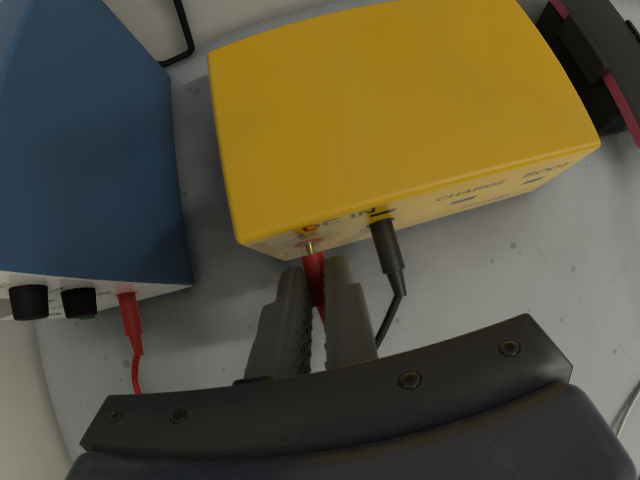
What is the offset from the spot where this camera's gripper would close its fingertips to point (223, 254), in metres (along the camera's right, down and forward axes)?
(-0.061, -0.010, 0.049)

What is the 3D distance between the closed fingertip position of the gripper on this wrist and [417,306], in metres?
0.068

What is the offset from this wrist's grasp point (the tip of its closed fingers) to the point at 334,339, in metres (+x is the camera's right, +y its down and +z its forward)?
(0.005, 0.011, -0.060)

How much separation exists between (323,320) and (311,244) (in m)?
0.036

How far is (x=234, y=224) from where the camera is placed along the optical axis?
0.399ft

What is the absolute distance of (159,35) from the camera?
218 mm

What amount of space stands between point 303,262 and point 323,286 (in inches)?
0.57

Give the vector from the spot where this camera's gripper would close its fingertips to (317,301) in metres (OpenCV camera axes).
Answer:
(0.000, 0.009, -0.007)

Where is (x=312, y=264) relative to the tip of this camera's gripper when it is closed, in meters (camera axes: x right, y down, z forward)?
(-0.003, -0.008, -0.006)

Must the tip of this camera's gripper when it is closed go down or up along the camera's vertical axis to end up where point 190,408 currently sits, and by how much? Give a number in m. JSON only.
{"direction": "down", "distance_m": 0.019}

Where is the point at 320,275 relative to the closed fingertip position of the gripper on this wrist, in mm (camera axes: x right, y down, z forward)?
(1, -3, -6)

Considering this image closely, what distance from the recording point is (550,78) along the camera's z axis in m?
0.114

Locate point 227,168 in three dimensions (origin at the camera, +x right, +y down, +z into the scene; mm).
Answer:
(-37, -28, 125)

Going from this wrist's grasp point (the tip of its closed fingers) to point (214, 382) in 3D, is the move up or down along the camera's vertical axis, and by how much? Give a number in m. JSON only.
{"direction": "down", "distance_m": 0.074}

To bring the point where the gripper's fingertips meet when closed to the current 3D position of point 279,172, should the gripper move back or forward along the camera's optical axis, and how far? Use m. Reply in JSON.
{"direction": "back", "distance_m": 0.033}

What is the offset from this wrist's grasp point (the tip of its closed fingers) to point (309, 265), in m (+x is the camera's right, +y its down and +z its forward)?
(-0.004, -0.007, -0.005)

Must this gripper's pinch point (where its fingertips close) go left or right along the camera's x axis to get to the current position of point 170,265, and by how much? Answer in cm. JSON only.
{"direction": "left", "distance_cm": 8.6}

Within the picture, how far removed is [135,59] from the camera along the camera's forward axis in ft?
0.573

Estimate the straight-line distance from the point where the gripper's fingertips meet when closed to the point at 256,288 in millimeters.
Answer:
59
